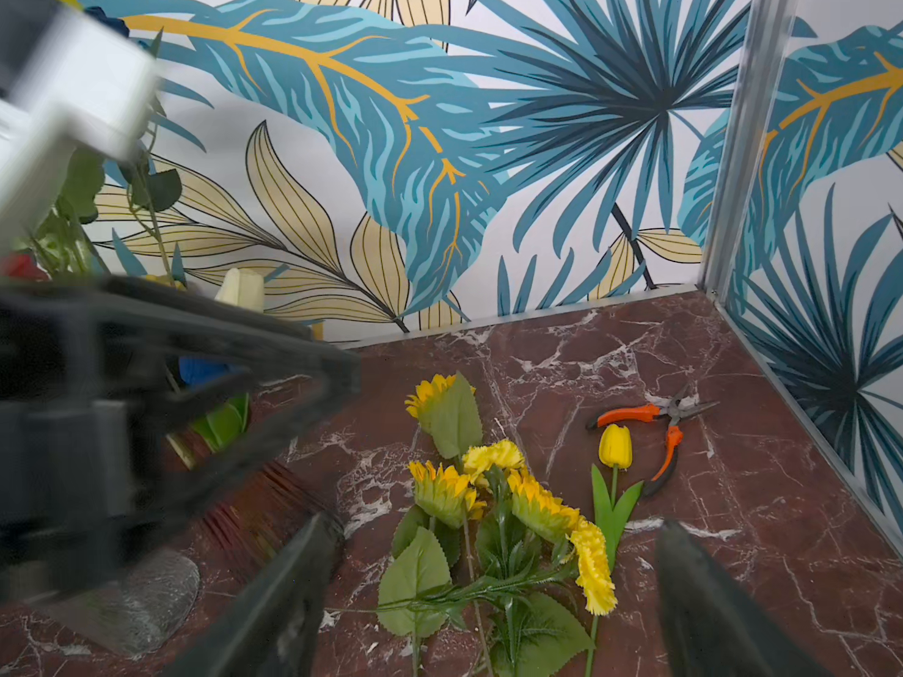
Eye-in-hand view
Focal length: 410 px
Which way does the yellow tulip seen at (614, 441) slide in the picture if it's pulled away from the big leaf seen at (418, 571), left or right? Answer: Right
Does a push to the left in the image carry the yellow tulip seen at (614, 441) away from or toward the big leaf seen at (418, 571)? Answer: Toward
